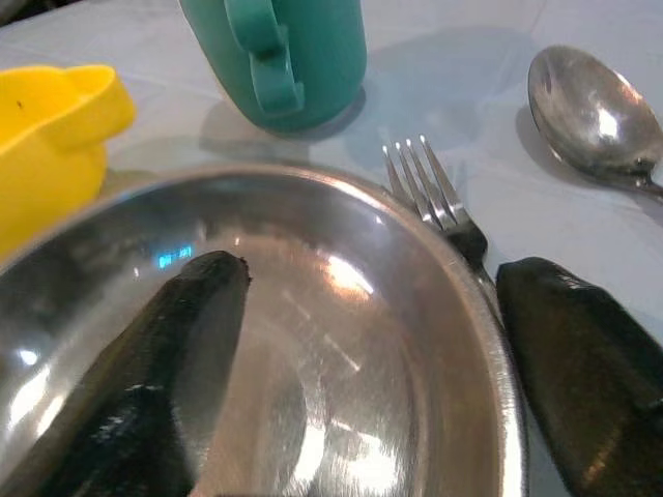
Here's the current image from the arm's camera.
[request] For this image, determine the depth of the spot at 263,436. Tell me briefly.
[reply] Maybe 4.6in.
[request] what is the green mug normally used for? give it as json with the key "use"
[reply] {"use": "holding drinks"}
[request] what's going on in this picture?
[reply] a gripper with two dark fingers is at the rim of a shiny round metal dish, with a fork, a spoon, a green mug and something yellow around it on a white surface.
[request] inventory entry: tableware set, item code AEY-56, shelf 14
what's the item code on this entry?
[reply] it's AEY-56
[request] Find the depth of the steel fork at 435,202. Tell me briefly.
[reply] Depth: 6.1in.
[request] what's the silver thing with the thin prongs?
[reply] it's a metal fork.
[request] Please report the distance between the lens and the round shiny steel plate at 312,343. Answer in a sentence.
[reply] I'd say 5.2in.
